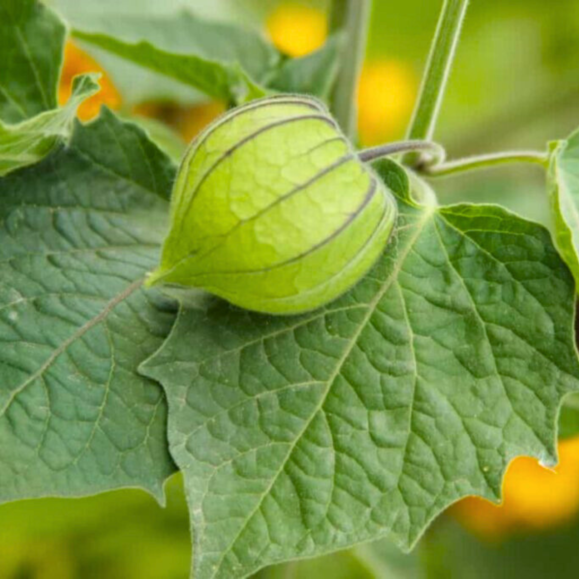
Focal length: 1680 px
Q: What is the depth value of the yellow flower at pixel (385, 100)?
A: 47.0 centimetres
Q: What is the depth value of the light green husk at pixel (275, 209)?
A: 26.5 centimetres
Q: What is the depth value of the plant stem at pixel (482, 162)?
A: 30.5 centimetres
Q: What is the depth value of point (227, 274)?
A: 27.1 centimetres
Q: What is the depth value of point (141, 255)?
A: 30.5 centimetres
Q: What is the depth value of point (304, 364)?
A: 28.6 centimetres
